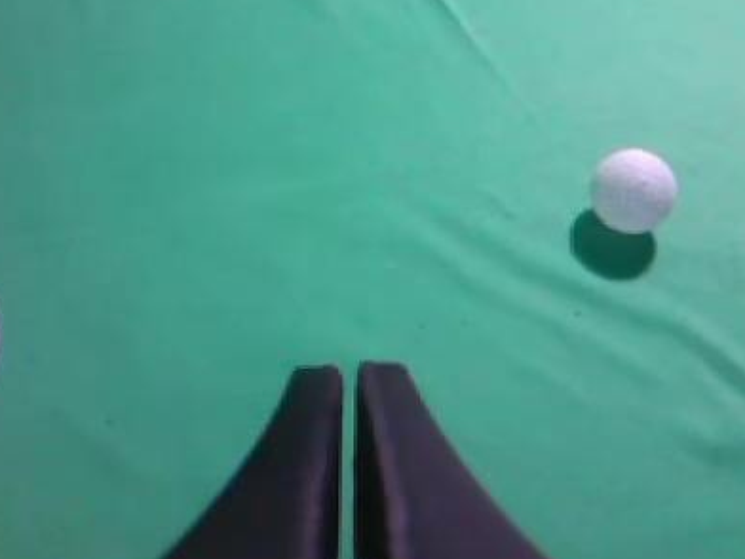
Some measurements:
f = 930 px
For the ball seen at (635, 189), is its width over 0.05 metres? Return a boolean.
False
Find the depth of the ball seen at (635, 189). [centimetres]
Maybe 43.3 centimetres.
